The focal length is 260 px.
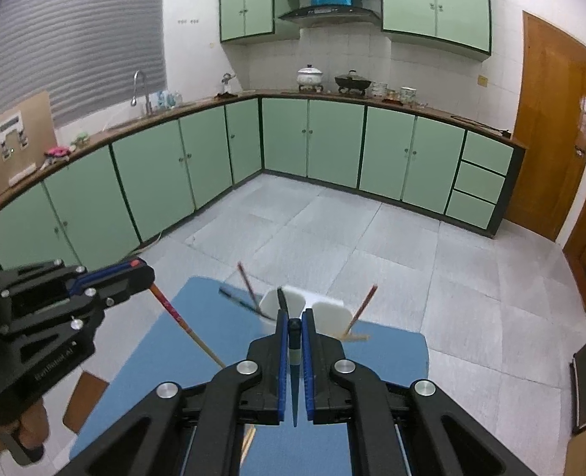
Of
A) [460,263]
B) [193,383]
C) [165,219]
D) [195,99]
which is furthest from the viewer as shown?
[195,99]

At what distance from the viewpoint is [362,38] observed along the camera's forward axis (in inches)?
69.04

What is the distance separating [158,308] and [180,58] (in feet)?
6.679

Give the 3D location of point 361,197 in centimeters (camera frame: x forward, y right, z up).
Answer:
(208.2, 56.7, 34.0)

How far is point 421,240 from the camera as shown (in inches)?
63.36

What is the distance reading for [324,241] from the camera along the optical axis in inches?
62.99

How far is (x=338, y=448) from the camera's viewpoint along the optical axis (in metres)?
0.314

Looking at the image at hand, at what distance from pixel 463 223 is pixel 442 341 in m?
1.125

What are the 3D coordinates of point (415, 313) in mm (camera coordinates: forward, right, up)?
(1131, 602, -366)

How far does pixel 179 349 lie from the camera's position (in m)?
0.465

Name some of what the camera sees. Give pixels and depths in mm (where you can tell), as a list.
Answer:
- white two-cup holder (328, 317): 418 mm
- red chopstick (184, 326)
- black chopstick (294, 368)

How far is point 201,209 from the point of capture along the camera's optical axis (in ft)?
6.335

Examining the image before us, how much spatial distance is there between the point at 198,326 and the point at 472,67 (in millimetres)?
2504

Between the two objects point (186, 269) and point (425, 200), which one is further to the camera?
point (425, 200)

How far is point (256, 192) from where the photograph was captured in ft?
7.077

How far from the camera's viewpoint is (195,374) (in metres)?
0.423

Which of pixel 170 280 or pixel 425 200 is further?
pixel 425 200

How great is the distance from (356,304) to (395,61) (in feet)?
6.641
